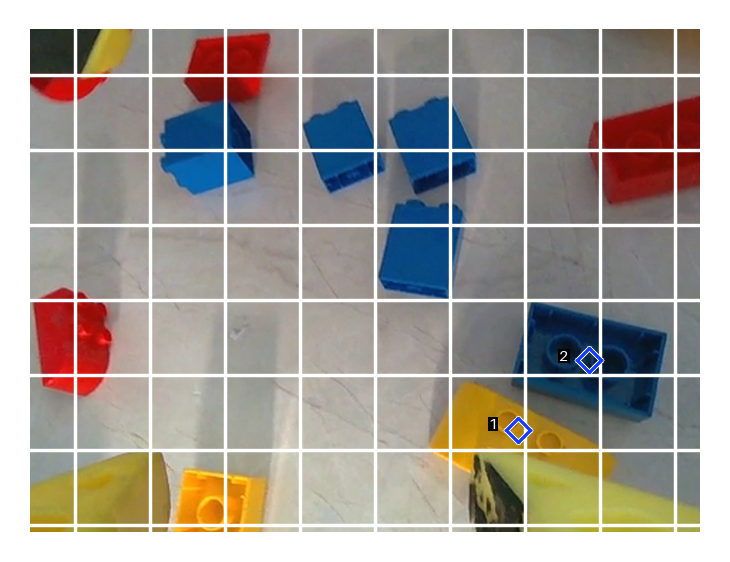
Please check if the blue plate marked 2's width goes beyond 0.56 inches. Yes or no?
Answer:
yes
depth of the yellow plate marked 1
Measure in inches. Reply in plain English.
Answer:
It's about 8.2 inches away.
